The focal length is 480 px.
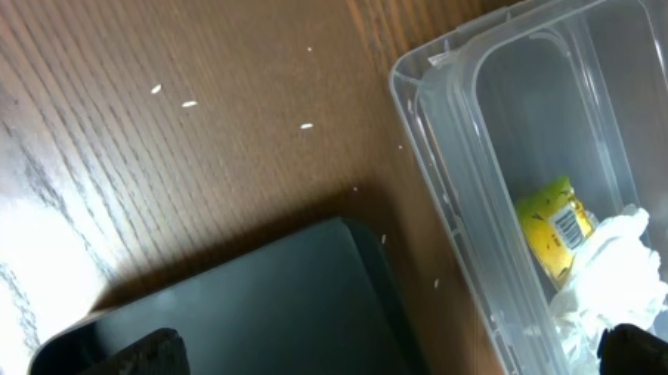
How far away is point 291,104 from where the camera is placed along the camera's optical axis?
0.29 meters

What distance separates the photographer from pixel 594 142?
1.062 feet

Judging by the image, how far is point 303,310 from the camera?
310mm

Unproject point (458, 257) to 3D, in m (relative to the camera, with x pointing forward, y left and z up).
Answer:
(0.323, -0.086, -0.048)

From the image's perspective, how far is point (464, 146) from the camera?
0.679 feet

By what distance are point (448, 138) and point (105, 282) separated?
0.705 ft

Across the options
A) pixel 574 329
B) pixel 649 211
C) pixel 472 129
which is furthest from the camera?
pixel 649 211

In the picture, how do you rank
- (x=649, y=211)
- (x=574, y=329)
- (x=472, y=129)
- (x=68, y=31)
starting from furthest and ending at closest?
(x=649, y=211) > (x=574, y=329) > (x=68, y=31) > (x=472, y=129)

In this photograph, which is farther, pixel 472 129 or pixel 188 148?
pixel 188 148

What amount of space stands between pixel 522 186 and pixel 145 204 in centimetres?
23.8

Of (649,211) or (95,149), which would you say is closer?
(95,149)

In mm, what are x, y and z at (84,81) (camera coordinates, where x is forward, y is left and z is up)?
(273, 132, 57)

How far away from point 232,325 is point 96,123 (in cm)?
14.0

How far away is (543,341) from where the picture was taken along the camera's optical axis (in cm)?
25.1

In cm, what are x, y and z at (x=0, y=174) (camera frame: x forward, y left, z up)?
(27.5, 17.5, 0.7)

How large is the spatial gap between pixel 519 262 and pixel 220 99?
0.19m

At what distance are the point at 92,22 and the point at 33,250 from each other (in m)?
0.13

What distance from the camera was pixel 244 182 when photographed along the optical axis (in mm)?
294

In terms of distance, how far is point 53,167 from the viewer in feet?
0.91

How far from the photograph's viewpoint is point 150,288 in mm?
296

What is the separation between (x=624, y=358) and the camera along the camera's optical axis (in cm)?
8.2

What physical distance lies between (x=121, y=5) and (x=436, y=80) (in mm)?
174
